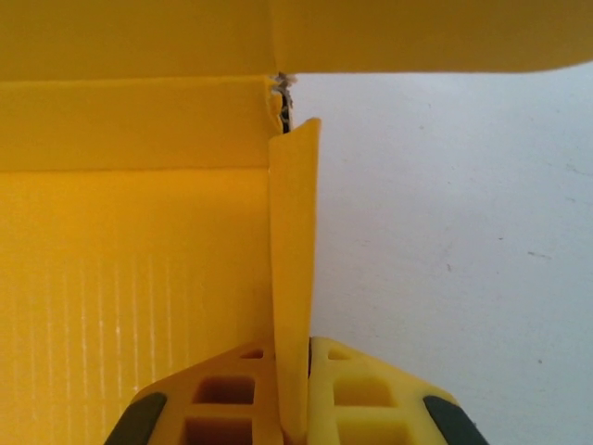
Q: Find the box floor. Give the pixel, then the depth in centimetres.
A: [130, 298], 11 cm
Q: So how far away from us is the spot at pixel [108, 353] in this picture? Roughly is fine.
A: 11 cm.
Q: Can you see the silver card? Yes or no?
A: No.
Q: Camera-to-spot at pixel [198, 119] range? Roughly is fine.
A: 9 cm.
